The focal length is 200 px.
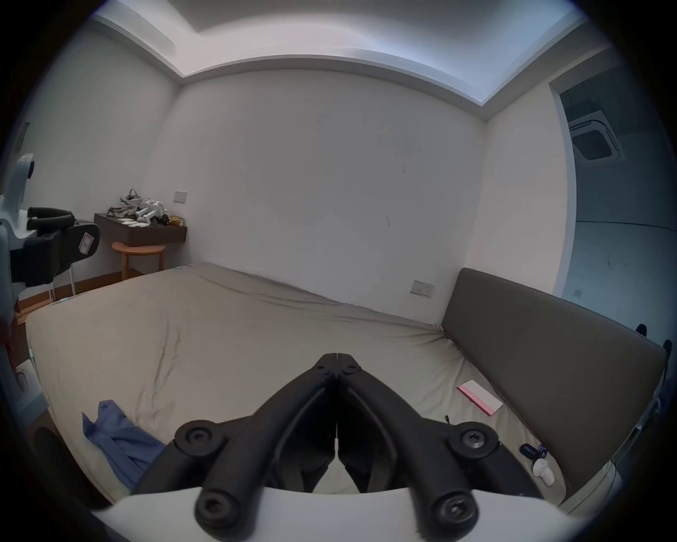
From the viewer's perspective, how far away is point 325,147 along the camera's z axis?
1264 millimetres

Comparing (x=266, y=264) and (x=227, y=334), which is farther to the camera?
(x=266, y=264)

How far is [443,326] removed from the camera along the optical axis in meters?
1.35

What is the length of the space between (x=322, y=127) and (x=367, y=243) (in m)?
0.94

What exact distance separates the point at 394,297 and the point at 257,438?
144.9 cm

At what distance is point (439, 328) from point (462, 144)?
1.49m

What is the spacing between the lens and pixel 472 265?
124.5cm

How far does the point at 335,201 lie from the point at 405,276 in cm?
72.4

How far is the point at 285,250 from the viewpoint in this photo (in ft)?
4.59

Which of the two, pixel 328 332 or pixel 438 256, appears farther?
pixel 438 256

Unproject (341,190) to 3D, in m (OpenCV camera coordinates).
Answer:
(0.020, -0.564, 1.314)

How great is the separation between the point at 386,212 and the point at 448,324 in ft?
3.02

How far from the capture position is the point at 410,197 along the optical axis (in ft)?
4.26

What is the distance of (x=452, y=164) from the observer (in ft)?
4.04

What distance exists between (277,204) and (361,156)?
0.69 metres

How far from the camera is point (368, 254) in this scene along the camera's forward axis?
137.9 cm

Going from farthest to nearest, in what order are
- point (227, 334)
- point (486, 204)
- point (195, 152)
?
1. point (195, 152)
2. point (486, 204)
3. point (227, 334)

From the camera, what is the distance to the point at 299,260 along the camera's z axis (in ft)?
4.62

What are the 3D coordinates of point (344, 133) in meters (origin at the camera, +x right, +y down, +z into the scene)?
(0.042, -1.007, 1.240)

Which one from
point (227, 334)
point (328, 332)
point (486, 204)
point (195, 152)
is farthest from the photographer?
point (195, 152)

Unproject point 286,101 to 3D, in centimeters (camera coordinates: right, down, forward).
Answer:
(-41.9, -137.8, 119.8)

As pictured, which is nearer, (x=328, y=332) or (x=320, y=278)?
(x=328, y=332)

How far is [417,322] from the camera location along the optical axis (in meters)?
1.40
